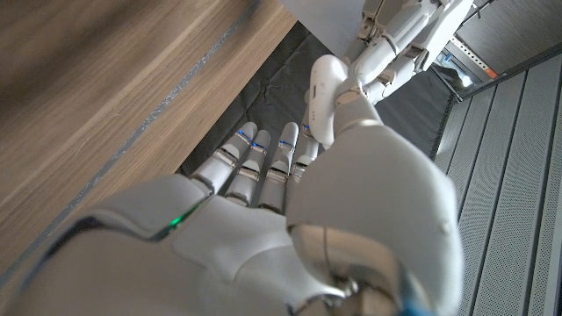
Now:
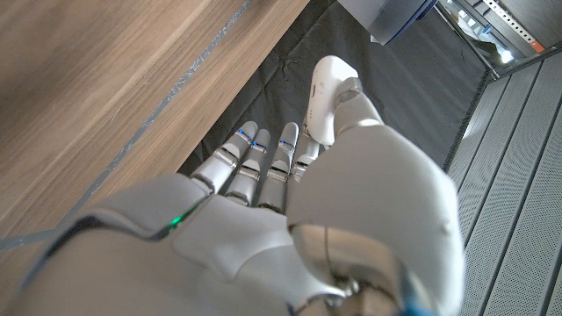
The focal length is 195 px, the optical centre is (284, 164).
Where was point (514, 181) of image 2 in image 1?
[483, 196]
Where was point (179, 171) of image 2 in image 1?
hidden
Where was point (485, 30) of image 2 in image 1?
[446, 58]
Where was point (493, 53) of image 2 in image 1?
[455, 78]
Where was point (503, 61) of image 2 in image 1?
[464, 84]
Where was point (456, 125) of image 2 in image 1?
[429, 145]
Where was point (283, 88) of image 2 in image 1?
[265, 112]
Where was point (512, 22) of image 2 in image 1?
[468, 52]
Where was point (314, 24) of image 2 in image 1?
[294, 51]
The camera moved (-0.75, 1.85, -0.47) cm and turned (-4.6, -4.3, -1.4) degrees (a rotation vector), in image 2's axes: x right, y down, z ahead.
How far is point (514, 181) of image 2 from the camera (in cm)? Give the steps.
In image 1: (483, 196)
Lens distortion: small
Without the rotation = (483, 196) rotated by (4.6, 4.3, 1.4) degrees = (512, 187)
Parallax in y = 187 − 181 = 6 px, too small to triangulate
Depth ≈ 128.9 cm
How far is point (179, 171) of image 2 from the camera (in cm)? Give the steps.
In image 1: hidden, so can't triangulate
Depth ≈ 58.0 cm
